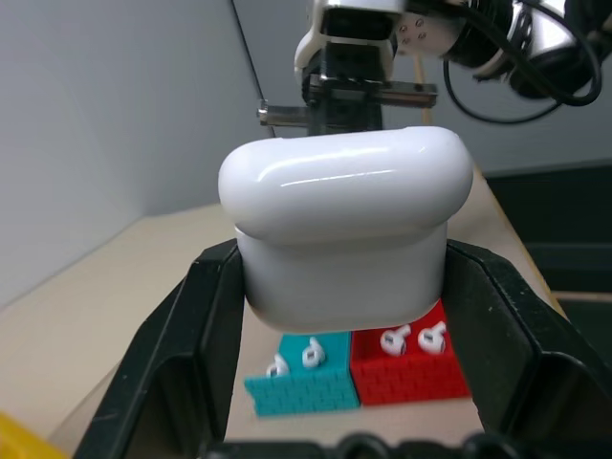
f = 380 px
Given point (554, 63) and point (369, 325), return the one farther from the camera.
Ranking point (554, 63) and point (369, 325) by depth, the farther comes out as point (554, 63).
Which of these two is further from the camera: point (277, 344), point (532, 292)?
From the camera's viewpoint, the farther of point (277, 344) and point (532, 292) is point (277, 344).
Could you estimate how far point (263, 385) is from the camera?
Point (263, 385) appears at a camera distance of 23.6 cm.
Is the gap between the camera and point (483, 292) smaller than 5 cm?
Nope.
What depth would a depth sensor at the camera report for point (450, 263)?
From the lens, point (450, 263) is about 8.8 cm away.
